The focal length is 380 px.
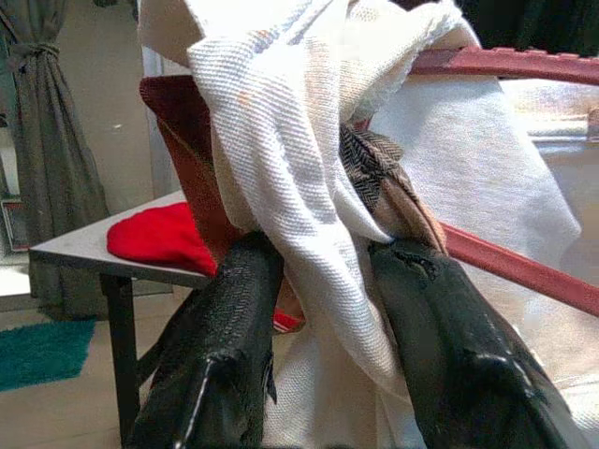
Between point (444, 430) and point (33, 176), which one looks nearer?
point (444, 430)

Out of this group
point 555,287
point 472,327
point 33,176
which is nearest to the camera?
point 472,327

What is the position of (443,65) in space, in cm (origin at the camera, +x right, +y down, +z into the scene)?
(3.8, -4.4, 10.2)

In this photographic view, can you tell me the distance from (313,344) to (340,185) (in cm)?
4.3

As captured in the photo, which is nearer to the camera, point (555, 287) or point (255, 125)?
point (255, 125)

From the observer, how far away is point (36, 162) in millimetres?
1174

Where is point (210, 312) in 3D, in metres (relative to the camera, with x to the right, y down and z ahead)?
(-0.016, 0.016, 0.066)

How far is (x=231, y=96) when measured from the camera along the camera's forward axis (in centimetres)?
6.8

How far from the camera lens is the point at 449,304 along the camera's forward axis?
6.6 centimetres

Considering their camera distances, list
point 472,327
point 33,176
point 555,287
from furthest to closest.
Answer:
point 33,176, point 555,287, point 472,327

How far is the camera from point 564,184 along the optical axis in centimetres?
11.2

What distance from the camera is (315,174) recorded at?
0.241 ft

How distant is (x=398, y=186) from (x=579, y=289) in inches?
2.24

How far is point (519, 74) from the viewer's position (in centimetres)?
11.5

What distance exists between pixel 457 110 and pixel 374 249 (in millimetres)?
51

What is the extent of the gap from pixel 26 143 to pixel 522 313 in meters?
1.428

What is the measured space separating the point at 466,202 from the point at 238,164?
2.77 inches

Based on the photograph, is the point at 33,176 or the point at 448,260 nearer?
the point at 448,260

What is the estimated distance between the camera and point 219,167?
0.261 ft

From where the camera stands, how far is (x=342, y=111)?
8.3 cm

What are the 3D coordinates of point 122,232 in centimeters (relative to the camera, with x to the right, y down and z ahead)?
(-23.8, 1.0, 49.0)

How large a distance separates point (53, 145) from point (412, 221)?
4.589 ft

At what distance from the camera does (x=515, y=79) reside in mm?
117
